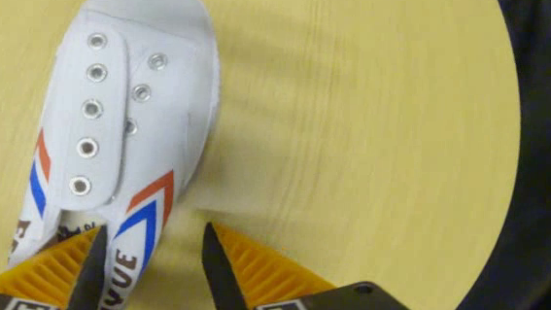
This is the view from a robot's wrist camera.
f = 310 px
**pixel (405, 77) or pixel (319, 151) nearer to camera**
pixel (319, 151)

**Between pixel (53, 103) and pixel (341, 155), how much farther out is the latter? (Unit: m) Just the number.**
0.081

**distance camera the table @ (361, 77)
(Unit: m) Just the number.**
0.195

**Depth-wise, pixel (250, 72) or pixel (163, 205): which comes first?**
pixel (163, 205)

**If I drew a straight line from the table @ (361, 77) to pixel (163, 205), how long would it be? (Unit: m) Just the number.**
0.148

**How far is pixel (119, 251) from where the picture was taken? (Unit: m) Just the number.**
0.120

